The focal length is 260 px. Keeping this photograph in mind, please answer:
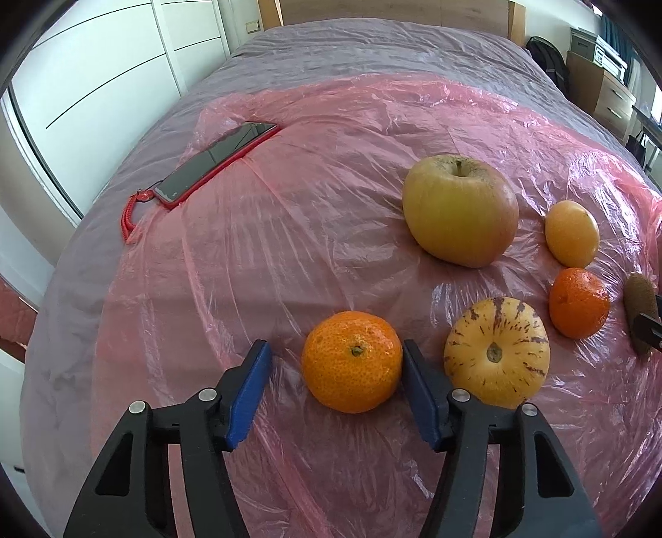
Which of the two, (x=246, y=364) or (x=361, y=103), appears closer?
(x=246, y=364)

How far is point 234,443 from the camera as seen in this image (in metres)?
0.063

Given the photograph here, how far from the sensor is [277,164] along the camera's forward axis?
0.192m

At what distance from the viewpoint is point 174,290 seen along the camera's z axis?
0.433ft

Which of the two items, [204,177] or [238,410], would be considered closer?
[238,410]

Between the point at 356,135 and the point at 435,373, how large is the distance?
196 mm

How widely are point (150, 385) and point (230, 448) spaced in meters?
0.083

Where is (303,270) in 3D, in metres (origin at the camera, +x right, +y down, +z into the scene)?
(-0.015, -0.005, 0.135)

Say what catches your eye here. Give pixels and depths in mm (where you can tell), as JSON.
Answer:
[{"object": "striped yellow melon", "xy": [497, 352], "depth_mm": 86}, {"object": "yellow citrus", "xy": [572, 234]}, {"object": "orange tangerine", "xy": [352, 362], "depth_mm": 91}, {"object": "large apple", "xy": [459, 217], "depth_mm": 112}, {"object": "pink plastic sheet", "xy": [310, 248], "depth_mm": 142}, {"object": "red case", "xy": [215, 164], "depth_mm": 230}]

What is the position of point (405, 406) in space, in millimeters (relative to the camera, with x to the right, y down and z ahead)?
(34, 58, 103)

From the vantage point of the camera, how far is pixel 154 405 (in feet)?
0.327

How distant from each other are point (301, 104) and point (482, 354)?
31.0cm

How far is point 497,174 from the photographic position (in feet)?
0.373

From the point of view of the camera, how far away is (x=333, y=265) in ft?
0.447

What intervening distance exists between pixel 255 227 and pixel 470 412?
149 millimetres

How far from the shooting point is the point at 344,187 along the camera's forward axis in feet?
0.542

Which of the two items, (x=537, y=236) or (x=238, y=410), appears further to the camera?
(x=537, y=236)

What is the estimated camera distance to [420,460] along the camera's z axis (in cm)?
8.8
